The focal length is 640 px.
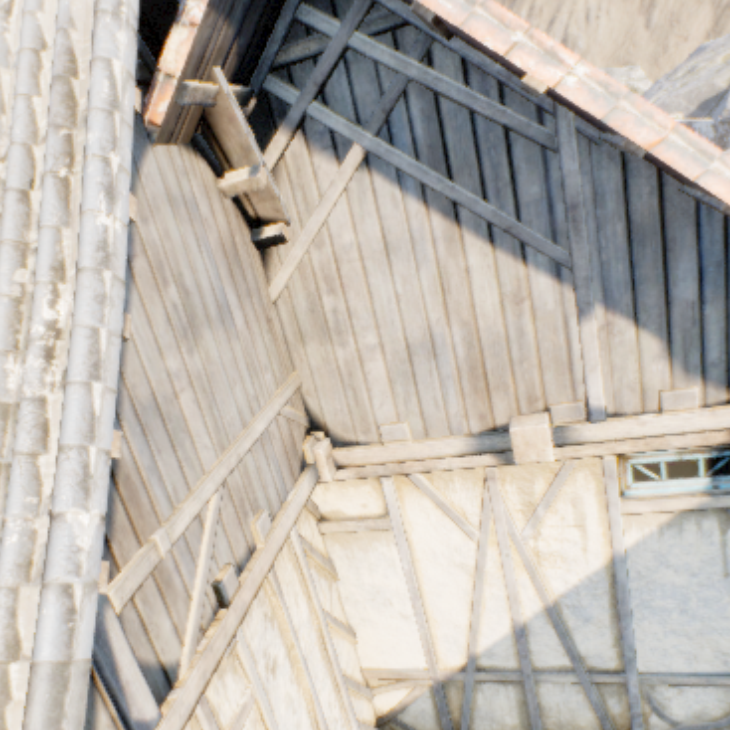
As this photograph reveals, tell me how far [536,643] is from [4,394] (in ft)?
13.3

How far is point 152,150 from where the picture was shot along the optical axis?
9.60 feet

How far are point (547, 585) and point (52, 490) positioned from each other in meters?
3.59

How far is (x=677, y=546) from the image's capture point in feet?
13.5

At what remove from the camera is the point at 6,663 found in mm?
1635

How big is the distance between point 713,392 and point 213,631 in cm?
293

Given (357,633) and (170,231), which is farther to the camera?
(357,633)

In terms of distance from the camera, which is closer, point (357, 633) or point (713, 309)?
point (713, 309)

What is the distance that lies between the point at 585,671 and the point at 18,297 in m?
4.45

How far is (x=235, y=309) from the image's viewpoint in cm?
348

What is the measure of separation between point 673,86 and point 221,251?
36.2 meters

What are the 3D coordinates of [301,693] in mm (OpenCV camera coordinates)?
(-416, 2119, 3927)

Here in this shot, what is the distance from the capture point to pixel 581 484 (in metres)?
4.10

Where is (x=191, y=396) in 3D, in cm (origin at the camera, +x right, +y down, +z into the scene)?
(-81, 15, 291)

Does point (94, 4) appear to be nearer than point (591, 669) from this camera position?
Yes

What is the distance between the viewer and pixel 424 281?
12.4 ft

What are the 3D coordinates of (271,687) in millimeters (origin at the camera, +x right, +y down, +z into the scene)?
(-553, 1894, 3566)

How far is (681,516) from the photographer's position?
404 centimetres

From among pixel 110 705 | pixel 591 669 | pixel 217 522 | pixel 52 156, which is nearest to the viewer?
pixel 110 705

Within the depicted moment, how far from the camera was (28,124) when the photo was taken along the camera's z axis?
2.36 m

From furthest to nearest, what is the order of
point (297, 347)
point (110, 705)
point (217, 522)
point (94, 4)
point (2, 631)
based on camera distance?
1. point (297, 347)
2. point (217, 522)
3. point (94, 4)
4. point (110, 705)
5. point (2, 631)

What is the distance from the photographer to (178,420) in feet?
9.07

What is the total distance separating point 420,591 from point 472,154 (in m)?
3.03
